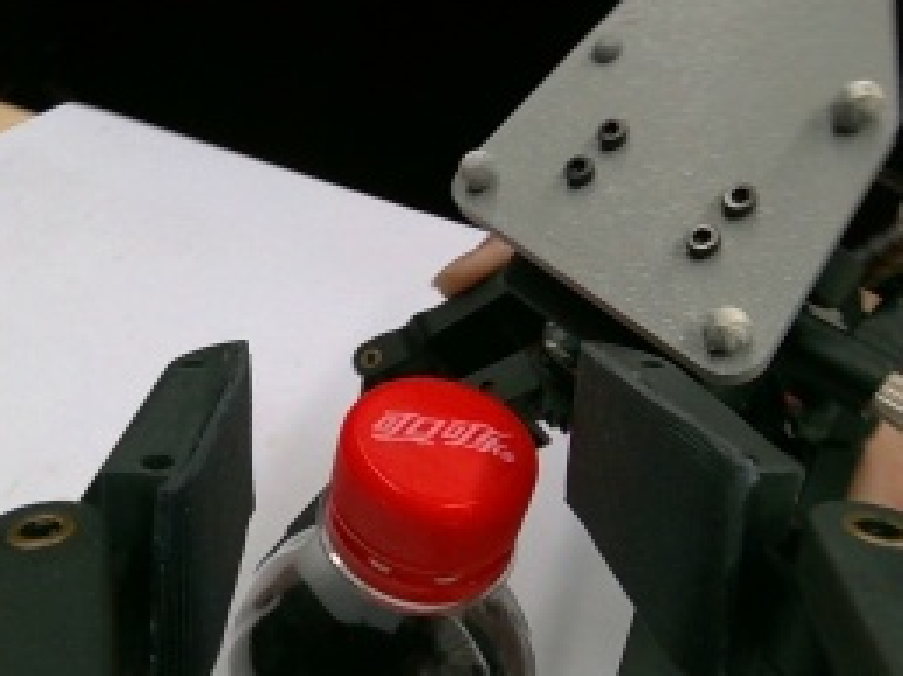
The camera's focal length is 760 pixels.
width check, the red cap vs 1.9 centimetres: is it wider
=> Yes.
